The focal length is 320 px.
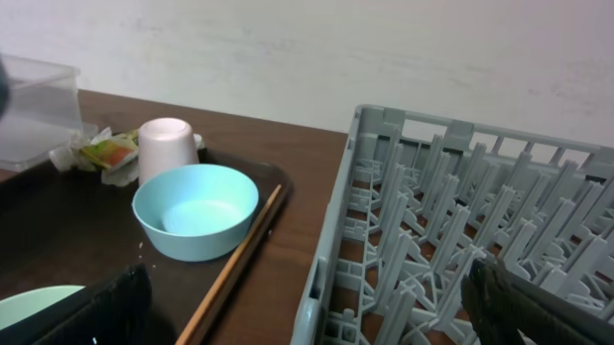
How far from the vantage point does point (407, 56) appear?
53.6 cm

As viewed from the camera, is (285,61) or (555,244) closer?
(555,244)

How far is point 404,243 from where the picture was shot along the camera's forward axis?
0.245 m

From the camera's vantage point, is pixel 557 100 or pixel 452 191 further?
pixel 557 100

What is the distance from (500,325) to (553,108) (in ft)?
1.965

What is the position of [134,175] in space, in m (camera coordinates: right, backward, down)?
(-0.217, -0.398, 0.004)

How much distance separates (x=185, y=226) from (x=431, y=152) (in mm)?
335

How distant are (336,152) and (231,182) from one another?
23.0 cm

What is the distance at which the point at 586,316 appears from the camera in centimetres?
6.3

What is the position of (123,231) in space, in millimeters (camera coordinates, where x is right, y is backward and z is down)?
(-188, -325, 60)

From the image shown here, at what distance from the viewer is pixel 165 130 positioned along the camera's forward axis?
0.351 metres

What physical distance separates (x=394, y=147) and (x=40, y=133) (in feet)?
1.585

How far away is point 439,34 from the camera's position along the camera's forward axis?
512 millimetres

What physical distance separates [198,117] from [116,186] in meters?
0.252

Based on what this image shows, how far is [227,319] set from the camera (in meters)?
0.257

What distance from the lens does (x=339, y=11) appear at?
520 mm

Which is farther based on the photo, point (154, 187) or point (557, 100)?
point (557, 100)

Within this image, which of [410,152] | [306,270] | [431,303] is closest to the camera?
[431,303]

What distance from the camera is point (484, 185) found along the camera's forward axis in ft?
1.305

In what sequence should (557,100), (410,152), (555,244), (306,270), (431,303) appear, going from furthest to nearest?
(557,100) → (410,152) → (555,244) → (306,270) → (431,303)

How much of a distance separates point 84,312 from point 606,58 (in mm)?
687

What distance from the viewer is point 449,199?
338mm

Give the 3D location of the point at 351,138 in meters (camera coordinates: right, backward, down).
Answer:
(0.049, -0.357, -0.038)
